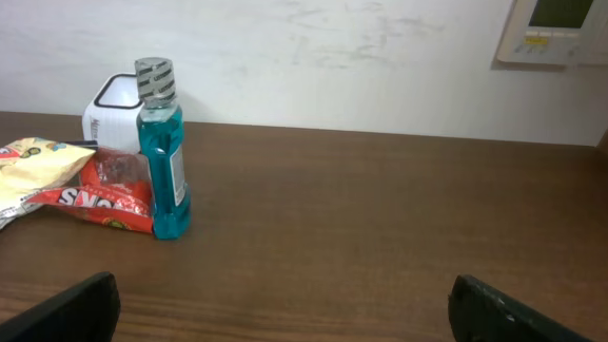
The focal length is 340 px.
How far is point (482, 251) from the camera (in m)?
0.368
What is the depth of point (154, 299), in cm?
29.3
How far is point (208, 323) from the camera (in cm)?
27.5
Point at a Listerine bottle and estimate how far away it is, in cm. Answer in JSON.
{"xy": [160, 117], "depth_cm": 29.9}
